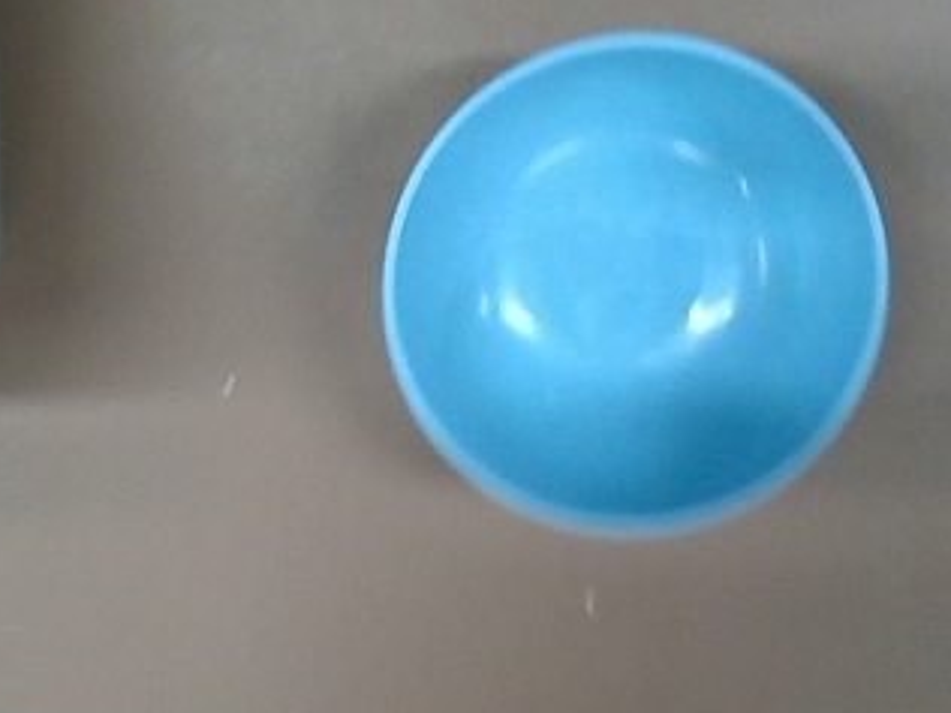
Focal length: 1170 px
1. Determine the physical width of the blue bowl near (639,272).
about 13.6 centimeters
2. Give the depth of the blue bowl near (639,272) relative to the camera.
about 35.1 centimeters
